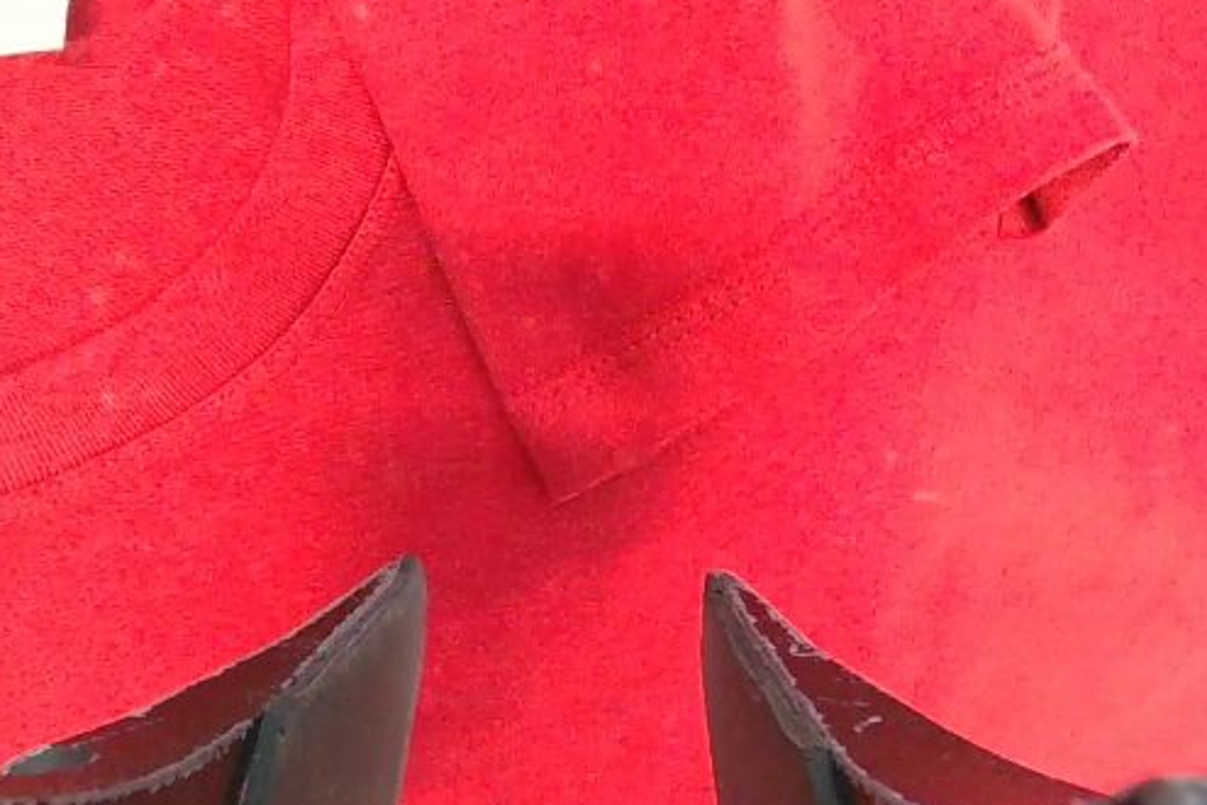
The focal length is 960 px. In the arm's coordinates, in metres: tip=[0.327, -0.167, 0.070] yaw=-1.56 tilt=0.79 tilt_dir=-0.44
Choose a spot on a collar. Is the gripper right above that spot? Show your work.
Collar: pixel (115, 350)
Where the gripper would land: (469, 516)
Error right in the picture ≈ -0.064 m
Error up in the picture ≈ 0.036 m
Picture right, in the arm's axes = (cos(yaw), sin(yaw)) = (cos(-1.56), sin(-1.56)) = (0.011, -1.000)
Picture up, in the arm's axes = (-sin(yaw), cos(yaw)) = (1.000, 0.011)
Move = error right * picture right + error up * picture up = -0.064 * (0.011, -1.000) + 0.036 * (1.000, 0.011) = (0.035, 0.064) m
Goal = tip + move = (0.327, -0.167) + (0.035, 0.064) = (0.362, -0.103) m
Length of the move = sqrt(0.035^2 + 0.064^2) = 0.073 m
Lined up (within 0.02 m)? 0.073 >= 0.02, so no
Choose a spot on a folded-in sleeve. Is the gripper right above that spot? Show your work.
Folded-in sleeve: pixel (798, 154)
Where the gripper would land: (469, 516)
Error right in the picture ≈ 0.065 m
Error up in the picture ≈ 0.073 m
Picture right, in the arm's axes = (cos(yaw), sin(yaw)) = (cos(-1.56), sin(-1.56)) = (0.011, -1.000)
Picture up, in the arm's axes = (-sin(yaw), cos(yaw)) = (1.000, 0.011)
Move = error right * picture right + error up * picture up = 0.065 * (0.011, -1.000) + 0.073 * (1.000, 0.011) = (0.074, -0.064) m
Goal = tip + move = (0.327, -0.167) + (0.074, -0.064) = (0.401, -0.231) m
Length of the move = sqrt(0.074^2 + (-0.064)^2) = 0.098 m
Lined up (within 0.02 m)? 0.098 >= 0.02, so no
